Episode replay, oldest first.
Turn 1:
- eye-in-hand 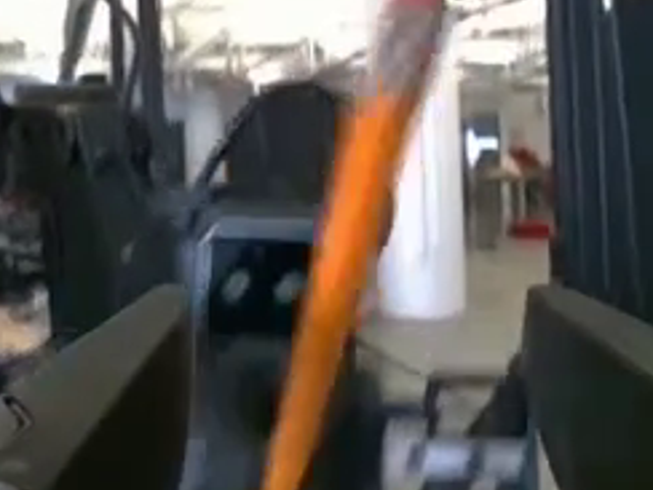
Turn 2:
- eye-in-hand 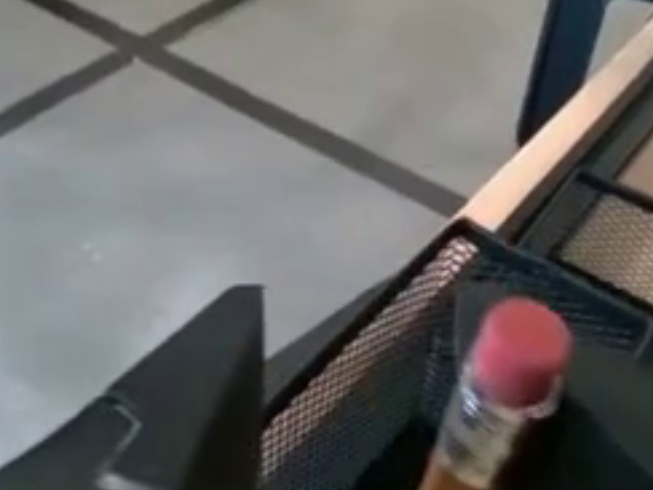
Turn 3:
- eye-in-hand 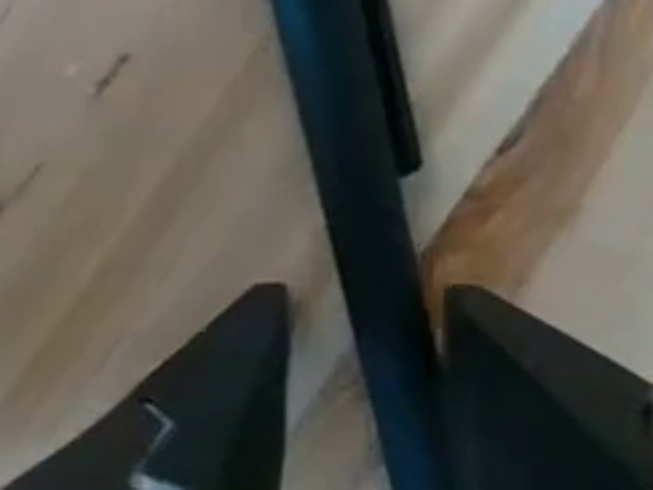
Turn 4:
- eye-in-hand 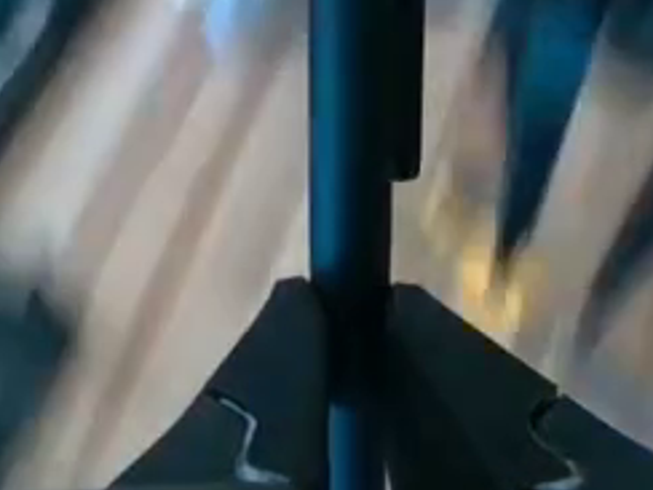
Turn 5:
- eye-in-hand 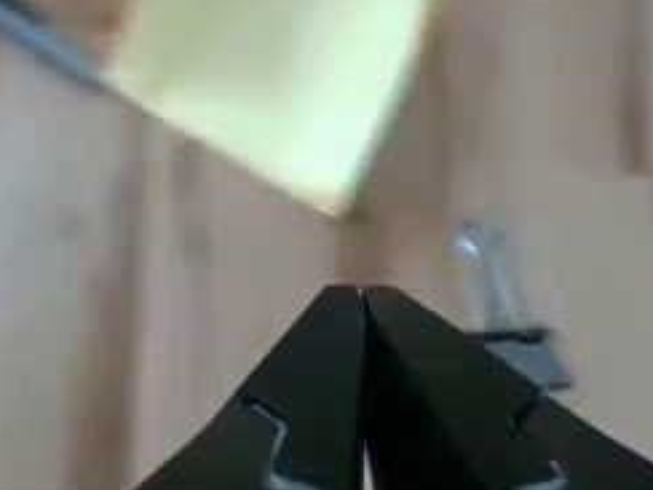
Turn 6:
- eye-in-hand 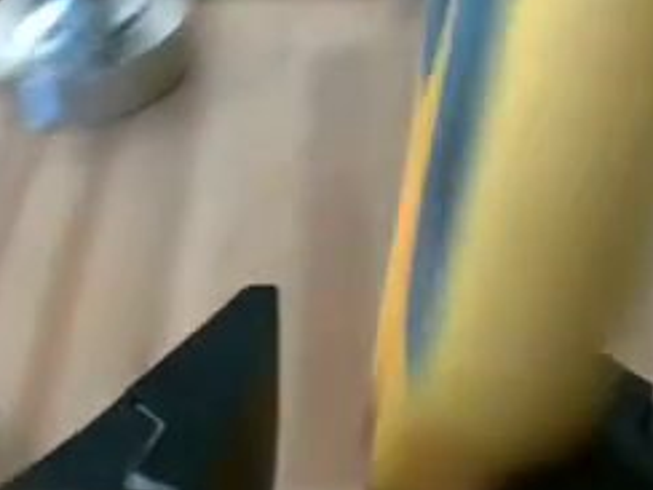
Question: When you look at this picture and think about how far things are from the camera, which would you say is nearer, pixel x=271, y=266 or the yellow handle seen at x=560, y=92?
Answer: yellow handle seen at x=560, y=92

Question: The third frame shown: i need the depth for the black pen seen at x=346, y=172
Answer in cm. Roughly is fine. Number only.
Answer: 10

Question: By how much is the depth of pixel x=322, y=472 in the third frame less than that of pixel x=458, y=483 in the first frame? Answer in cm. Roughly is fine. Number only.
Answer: 12

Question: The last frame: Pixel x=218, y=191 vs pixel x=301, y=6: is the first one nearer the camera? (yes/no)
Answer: yes

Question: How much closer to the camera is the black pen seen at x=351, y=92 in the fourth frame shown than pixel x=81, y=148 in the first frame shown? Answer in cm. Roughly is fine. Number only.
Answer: 41

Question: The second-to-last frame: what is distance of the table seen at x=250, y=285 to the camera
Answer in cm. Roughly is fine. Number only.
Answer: 25

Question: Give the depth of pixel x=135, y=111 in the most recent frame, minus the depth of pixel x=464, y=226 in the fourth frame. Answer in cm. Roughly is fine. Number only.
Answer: 7

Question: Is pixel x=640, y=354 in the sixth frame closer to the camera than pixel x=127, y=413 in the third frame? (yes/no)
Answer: no

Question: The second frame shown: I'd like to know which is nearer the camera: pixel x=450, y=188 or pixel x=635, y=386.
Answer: pixel x=635, y=386

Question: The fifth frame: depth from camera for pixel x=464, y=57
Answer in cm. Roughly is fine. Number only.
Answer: 29

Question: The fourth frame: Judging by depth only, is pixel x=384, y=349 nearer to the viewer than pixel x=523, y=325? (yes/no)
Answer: yes

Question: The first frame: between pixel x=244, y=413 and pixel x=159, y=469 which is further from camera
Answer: pixel x=244, y=413

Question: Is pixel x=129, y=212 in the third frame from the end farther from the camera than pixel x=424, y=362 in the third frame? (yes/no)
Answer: yes

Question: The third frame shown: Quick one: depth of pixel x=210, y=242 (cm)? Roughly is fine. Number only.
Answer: 11

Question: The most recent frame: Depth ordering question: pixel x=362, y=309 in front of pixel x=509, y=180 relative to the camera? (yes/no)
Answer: no

